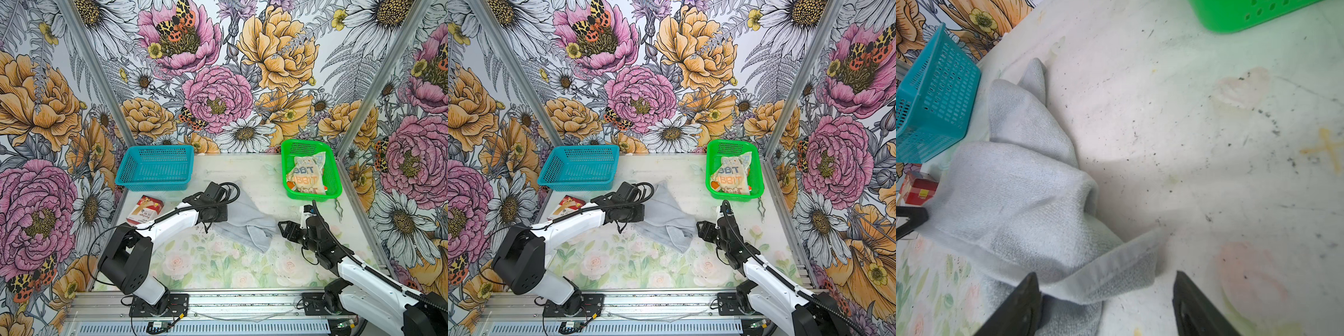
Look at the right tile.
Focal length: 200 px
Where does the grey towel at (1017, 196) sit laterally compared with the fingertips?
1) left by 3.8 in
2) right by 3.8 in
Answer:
1
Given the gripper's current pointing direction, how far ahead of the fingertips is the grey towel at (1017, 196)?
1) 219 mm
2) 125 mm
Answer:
2
